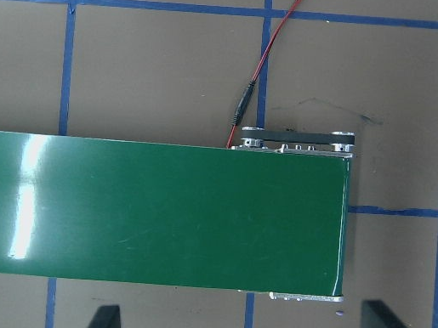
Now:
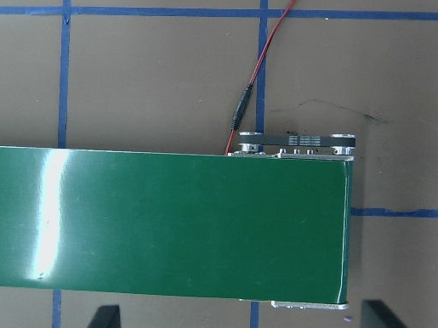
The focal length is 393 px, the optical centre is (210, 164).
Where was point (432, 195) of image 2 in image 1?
[422, 195]
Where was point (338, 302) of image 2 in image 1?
[334, 294]
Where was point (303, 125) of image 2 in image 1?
[302, 123]
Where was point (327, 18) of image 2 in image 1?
[328, 21]
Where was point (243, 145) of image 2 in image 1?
[245, 140]
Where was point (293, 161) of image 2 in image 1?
[294, 157]
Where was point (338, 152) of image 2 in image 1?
[338, 149]
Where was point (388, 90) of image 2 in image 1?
[383, 93]
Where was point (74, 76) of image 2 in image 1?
[77, 65]
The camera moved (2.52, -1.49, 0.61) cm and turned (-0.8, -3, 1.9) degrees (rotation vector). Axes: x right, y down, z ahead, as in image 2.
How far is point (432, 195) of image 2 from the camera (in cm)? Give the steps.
In image 1: (422, 195)
Lens distortion: small
Corrected for the turn = (422, 195) rotated by (0.8, 3, -1.9) degrees = (450, 183)
Shift in x = 450 − 432 = 18 px
Pixels from centre = 450 − 210 = 240 px
Depth = (focal length × move right − pixels from centre × move ahead) ÷ shift = (393 × 2.52 − 240 × 0.61) ÷ 18 = (990.36 − 146.4) ÷ 18 = 843.96 ÷ 18 = 46.9 cm
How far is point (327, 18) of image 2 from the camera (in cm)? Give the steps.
In image 1: (328, 21)
Lens distortion: small
Corrected for the turn = (328, 21) rotated by (0.8, 3, -1.9) degrees = (346, 8)
Shift in x = 346 − 327 = 19 px
Pixels from centre = 346 − 210 = 136 px
Depth = (focal length × move right − pixels from centre × move ahead) ÷ shift = (393 × 2.52 − 136 × 0.61) ÷ 19 = (990.36 − 82.96) ÷ 19 = 907.4 ÷ 19 = 47.8 cm
